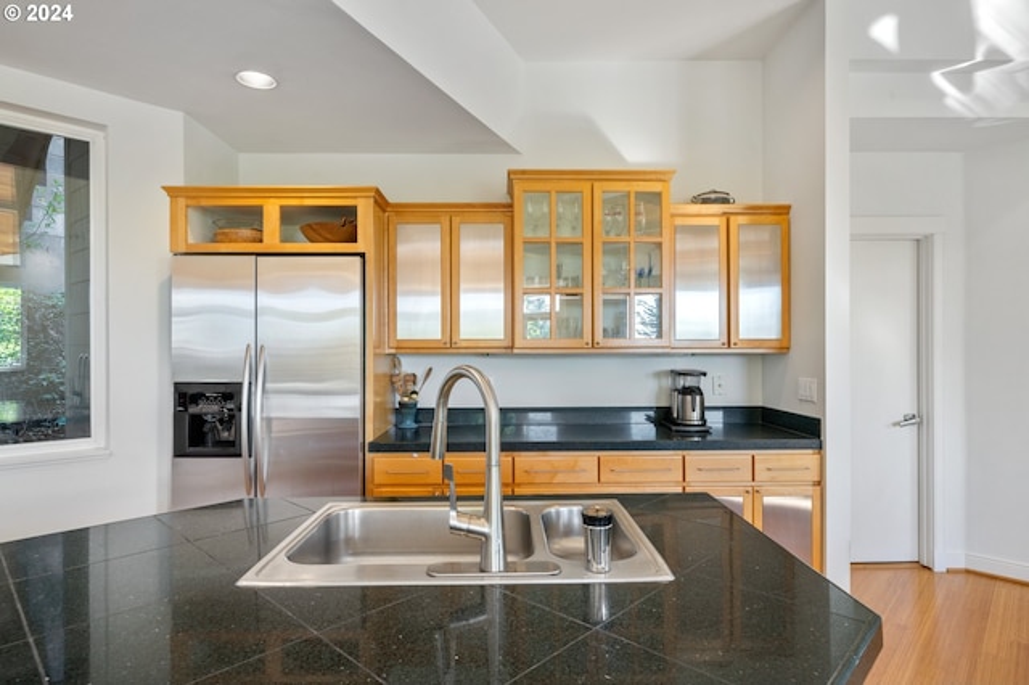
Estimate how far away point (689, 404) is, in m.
2.84
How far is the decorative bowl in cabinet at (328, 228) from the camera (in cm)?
264.8
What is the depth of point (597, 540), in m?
1.04
